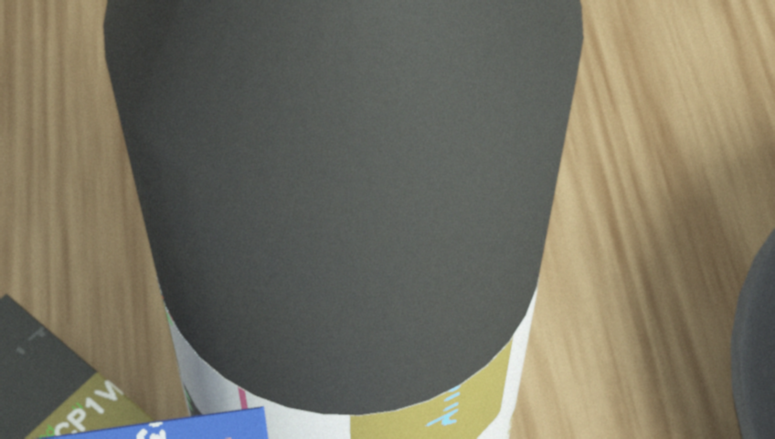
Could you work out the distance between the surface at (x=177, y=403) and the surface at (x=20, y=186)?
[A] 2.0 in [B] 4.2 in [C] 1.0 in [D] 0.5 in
[B]
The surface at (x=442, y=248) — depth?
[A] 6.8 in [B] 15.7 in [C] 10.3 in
[C]
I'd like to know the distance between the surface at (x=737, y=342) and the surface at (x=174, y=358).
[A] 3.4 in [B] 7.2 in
[B]
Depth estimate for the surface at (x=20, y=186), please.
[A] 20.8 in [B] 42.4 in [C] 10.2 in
[A]
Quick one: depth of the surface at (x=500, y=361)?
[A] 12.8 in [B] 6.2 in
[A]
